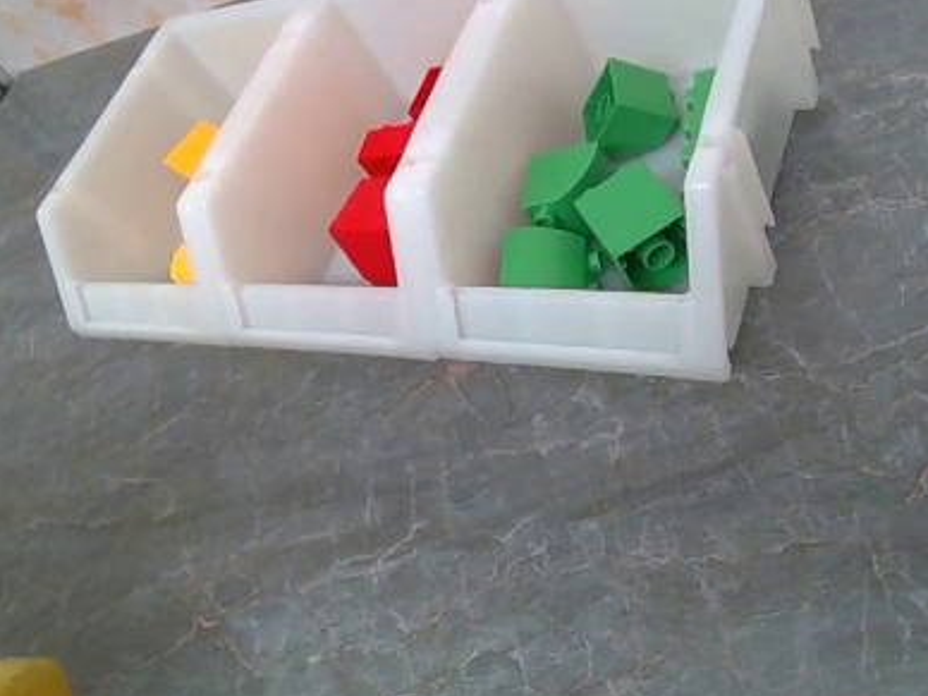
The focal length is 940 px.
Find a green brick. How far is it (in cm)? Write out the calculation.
Location: (544, 257)
Opposite edges: (504, 255), (597, 260)
Size in the image = √((597 − 504)² + (260 − 255)²) = 93 px
Real size ≈ 3.8 cm
Distance from the camera = focal length × real size / size in the image = 940 × 3.8 / 93 = 38.4 cm
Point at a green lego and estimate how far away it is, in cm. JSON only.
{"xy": [630, 111], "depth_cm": 39.7}
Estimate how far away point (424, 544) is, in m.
0.359
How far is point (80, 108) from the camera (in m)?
0.719
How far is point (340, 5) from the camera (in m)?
0.458
